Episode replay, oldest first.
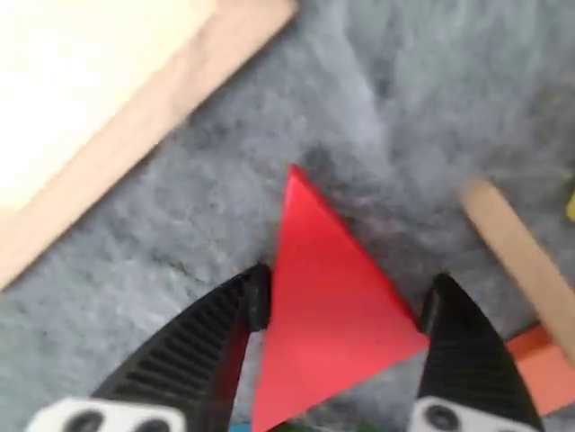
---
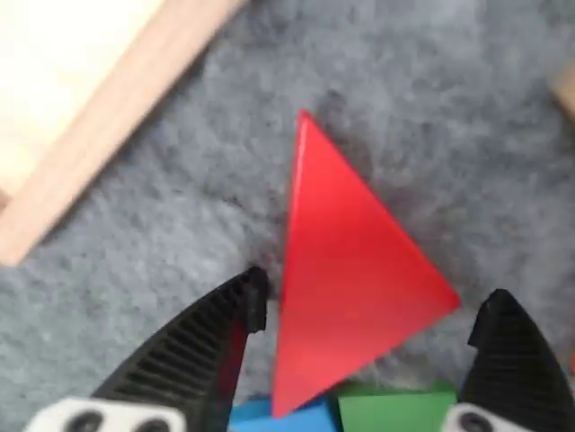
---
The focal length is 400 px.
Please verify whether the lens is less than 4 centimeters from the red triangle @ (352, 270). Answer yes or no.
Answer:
No.
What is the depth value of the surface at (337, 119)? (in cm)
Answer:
Approximately 9.5 centimeters.
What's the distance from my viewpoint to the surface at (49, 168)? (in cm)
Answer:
Approximately 9.2 centimeters.
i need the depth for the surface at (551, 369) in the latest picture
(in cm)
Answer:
Approximately 8.3 centimeters.
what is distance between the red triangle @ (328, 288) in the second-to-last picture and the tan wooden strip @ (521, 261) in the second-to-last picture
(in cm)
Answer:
Approximately 4.7 centimeters.
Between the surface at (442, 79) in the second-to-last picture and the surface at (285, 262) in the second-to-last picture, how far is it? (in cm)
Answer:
Approximately 5.8 centimeters.
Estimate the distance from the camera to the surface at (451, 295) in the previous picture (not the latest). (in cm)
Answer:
Approximately 10.6 centimeters.
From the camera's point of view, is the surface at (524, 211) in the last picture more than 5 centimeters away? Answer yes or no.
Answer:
Yes.
